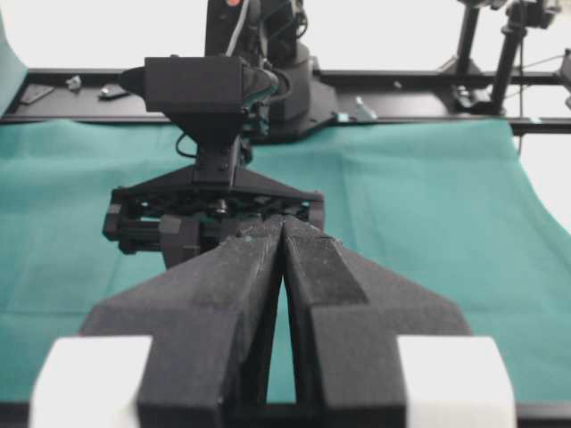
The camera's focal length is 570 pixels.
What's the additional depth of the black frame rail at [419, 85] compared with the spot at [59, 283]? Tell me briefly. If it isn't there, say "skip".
32.4 centimeters, approximately.
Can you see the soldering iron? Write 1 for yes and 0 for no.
0
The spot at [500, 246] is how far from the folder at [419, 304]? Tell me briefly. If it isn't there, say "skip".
skip
